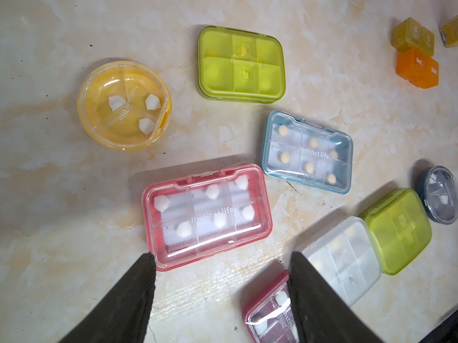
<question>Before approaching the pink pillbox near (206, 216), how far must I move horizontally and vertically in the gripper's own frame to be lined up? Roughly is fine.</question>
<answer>1 cm to the left; 5 cm down.</answer>
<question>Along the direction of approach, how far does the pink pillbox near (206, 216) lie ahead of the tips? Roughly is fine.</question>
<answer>Approximately 8 cm.</answer>
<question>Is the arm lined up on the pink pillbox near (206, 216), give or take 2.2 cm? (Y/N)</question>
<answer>N</answer>
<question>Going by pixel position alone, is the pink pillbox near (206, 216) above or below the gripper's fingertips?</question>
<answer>Above.</answer>
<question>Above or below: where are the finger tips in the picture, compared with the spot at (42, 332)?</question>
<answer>Above.</answer>
